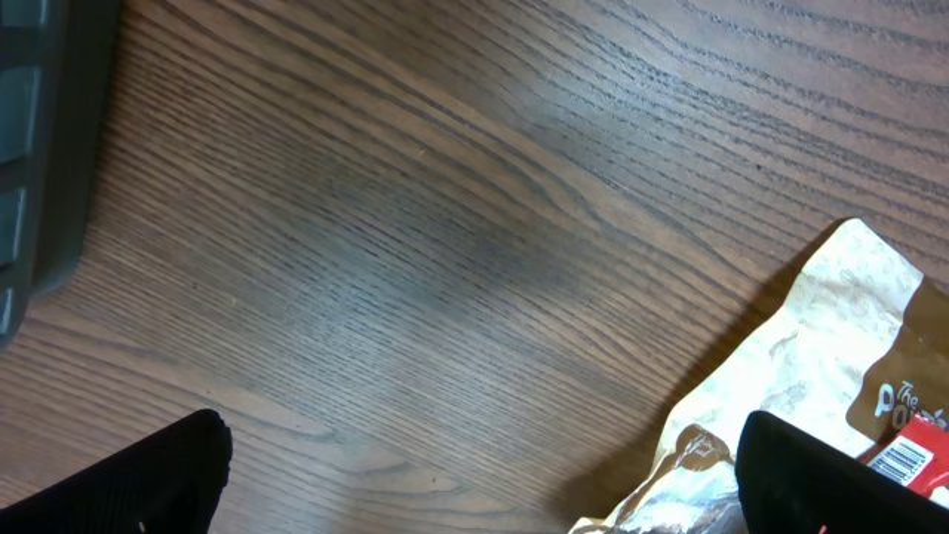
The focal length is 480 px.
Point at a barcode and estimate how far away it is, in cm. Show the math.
Location: (905, 459)
Edges: (888, 447), (916, 475)
Apparent span = √((916 − 888)² + (475 − 447)²) = 40 px
True span ≈ 1.6 cm
Distance = focal length × true span / apparent span = 480 × 1.6 / 40 = 19.2 cm
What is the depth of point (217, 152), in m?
0.181
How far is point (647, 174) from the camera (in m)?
0.178
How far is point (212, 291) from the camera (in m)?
0.204
